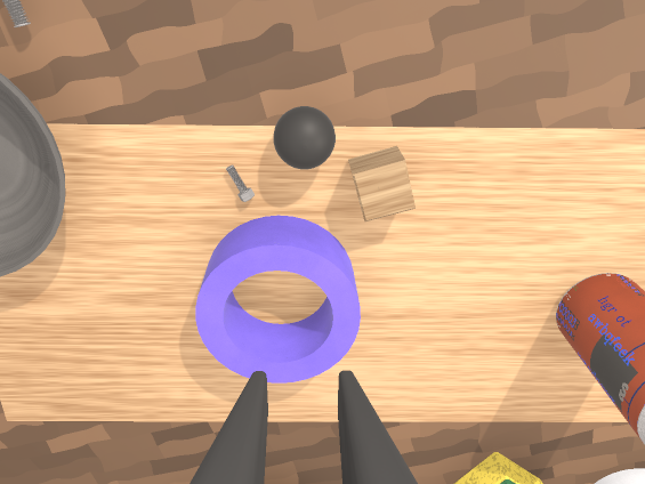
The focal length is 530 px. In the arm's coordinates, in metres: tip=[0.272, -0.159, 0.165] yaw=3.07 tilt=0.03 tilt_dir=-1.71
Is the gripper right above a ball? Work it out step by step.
Ball: at (304, 137)
Where the gripper would land: (300, 160)
Gap right in the image ≈ 0.002 m
Gap up in the image ≈ 0.015 m
Image right, in the arm's axes = (cos(yaw), sin(yaw)) = (cos(3.07), sin(3.07)) = (-0.997, 0.072)
Image up, in the arm's axes = (-sin(yaw), cos(yaw)) = (-0.072, -0.997)
Move = gap right · image right + gap up · image up = 0.002 · (-0.997, 0.072) + 0.015 · (-0.072, -0.997) = (-0.003, -0.015) m
Goal = tip + move = (0.272, -0.159) + (-0.003, -0.015) = (0.269, -0.174) m
Distance to move = √((-0.003)² + (-0.015)²) = 0.015 m
Lined up (within 0.02 m)? 0.015 < 0.02, so yes
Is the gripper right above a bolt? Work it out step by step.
Bolt: at (240, 184)
Where the gripper would land: (300, 160)
Gap right in the image ≈ -0.042 m
Gap up in the image ≈ -0.026 m
Image right, in the arm's axes = (cos(yaw), sin(yaw)) = (cos(3.07), sin(3.07)) = (-0.997, 0.072)
Image up, in the arm's axes = (-sin(yaw), cos(yaw)) = (-0.072, -0.997)
Move = gap right · image right + gap up · image up = -0.042 · (-0.997, 0.072) + (-0.026) · (-0.072, -0.997) = (0.044, 0.023) m
Goal = tip + move = (0.272, -0.159) + (0.044, 0.023) = (0.316, -0.136) m
Distance to move = √(0.044² + 0.023²) = 0.050 m
Lined up (within 0.02 m)? 0.050 ≥ 0.02, so no
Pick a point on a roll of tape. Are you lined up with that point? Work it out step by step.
Roll of tape: at (272, 340)
Where the gripper would land: (300, 160)
Gap right in the image ≈ -0.024 m
Gap up in the image ≈ -0.147 m
Image right, in the arm's axes = (cos(yaw), sin(yaw)) = (cos(3.07), sin(3.07)) = (-0.997, 0.072)
Image up, in the arm's axes = (-sin(yaw), cos(yaw)) = (-0.072, -0.997)
Move = gap right · image right + gap up · image up = -0.024 · (-0.997, 0.072) + (-0.147) · (-0.072, -0.997) = (0.035, 0.145) m
Goal = tip + move = (0.272, -0.159) + (0.035, 0.145) = (0.307, -0.014) m
Distance to move = √(0.035² + 0.145²) = 0.149 m
Lined up (within 0.02 m)? 0.149 ≥ 0.02, so no
